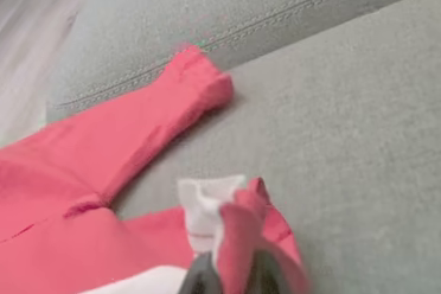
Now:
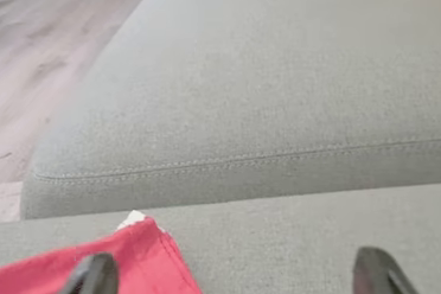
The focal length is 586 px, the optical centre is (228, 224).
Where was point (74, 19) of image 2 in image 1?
out of view
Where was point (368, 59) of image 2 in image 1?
out of view
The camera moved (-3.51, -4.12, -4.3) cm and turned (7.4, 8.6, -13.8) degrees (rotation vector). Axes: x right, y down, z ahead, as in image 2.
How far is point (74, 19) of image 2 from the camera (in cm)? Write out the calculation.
In image 1: out of view, so can't triangulate
Estimated depth ≈ 253.4 cm
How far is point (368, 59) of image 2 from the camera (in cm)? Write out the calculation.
In image 1: out of view, so can't triangulate
Estimated depth ≈ 62.3 cm
